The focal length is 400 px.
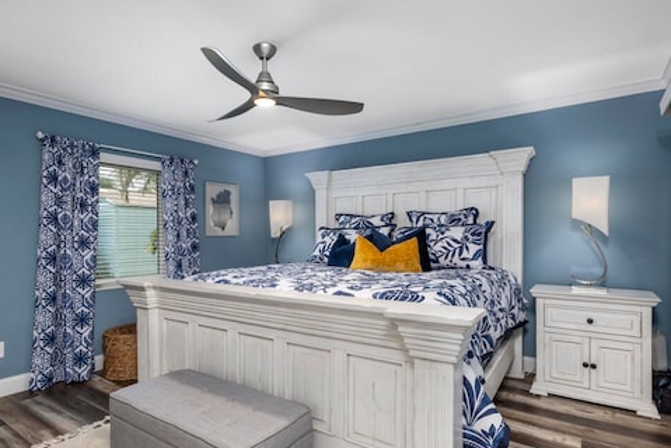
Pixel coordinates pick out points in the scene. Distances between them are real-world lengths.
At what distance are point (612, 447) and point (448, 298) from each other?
4.42 feet

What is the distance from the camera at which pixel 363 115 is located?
3.81 m

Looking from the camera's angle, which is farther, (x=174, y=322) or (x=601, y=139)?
(x=601, y=139)

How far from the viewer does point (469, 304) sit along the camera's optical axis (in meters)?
2.12

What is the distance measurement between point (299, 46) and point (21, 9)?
4.63ft

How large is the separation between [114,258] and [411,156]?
3.07 meters

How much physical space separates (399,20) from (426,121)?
6.16ft

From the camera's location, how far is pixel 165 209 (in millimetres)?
3939

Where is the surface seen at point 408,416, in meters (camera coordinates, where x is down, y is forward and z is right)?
(0.77, 1.55, 0.29)

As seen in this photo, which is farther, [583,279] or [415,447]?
[583,279]

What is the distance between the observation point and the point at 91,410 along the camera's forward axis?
2.59 m

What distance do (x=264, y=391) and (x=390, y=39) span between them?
208cm

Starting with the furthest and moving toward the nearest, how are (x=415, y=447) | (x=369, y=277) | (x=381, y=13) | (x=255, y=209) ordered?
(x=255, y=209) > (x=369, y=277) > (x=381, y=13) > (x=415, y=447)

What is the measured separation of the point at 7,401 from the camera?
2.71 m

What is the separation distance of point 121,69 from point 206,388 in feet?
7.17

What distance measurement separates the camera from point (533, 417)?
2.53m

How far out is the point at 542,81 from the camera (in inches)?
120

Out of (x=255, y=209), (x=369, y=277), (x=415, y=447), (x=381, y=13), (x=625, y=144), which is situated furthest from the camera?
(x=255, y=209)

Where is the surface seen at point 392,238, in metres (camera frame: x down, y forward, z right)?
(0.15, 3.72, 0.53)

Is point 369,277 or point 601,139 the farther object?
point 601,139

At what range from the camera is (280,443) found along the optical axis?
1.52 m

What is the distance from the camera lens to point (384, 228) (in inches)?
152

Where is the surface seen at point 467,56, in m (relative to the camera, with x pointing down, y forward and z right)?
(-1.05, 2.62, 0.83)
